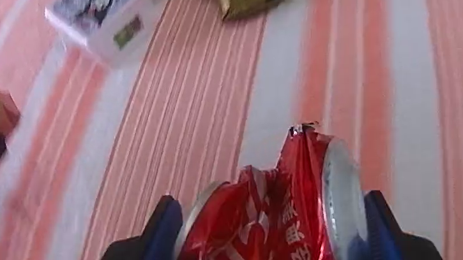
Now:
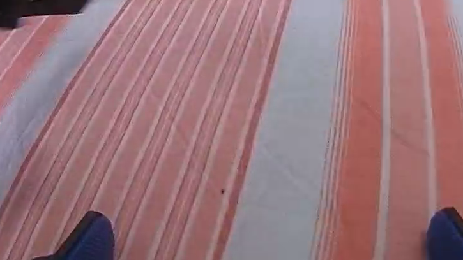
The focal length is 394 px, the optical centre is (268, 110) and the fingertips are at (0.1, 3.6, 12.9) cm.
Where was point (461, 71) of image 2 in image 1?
[390, 97]
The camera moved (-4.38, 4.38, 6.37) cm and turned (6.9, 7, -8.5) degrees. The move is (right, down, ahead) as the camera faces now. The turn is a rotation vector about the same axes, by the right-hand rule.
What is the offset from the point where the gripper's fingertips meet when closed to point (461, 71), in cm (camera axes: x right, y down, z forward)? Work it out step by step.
Same point in image 1: (390, 97)
Lens distortion: too large to triangulate
Estimated depth ≈ 15.6 cm
Right of the camera ≈ 8.4 cm
Down from the camera ≈ -1.7 cm
From the fingertips = (right, down, depth) − fingertips = (8.4, -1.7, 15.6) − (0.1, 3.6, 12.9) = (8.3, -5.3, 2.7) cm
Between the fingers? no
